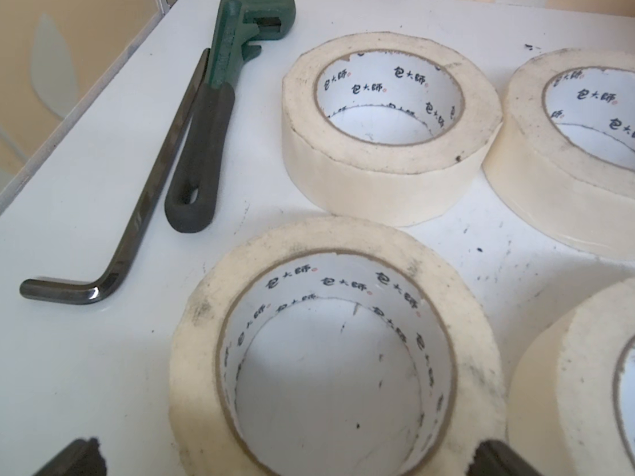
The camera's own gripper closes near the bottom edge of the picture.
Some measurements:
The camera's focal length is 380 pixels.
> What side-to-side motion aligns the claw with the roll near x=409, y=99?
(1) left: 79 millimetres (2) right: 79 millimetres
(2)
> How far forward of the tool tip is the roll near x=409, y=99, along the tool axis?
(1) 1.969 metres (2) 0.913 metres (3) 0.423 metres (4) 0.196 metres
(4)
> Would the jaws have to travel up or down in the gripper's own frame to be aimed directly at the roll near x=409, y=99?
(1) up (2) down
(1)
